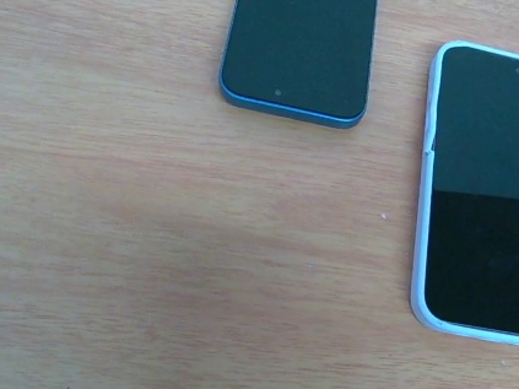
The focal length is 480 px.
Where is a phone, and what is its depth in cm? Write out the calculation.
Pixel: (297, 54)
Edges: (230, 34), (372, 49)
Size in pixels = √((372 - 230)² + (49 - 34)²) = 143 px
Actual size ≈ 7.0 cm
Depth = focal length · actual size / size in pixels = 480 · 7.0 / 143 = 23.5 cm
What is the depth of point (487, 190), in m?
0.227
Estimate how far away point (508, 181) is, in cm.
23.0
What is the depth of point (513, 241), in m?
0.221
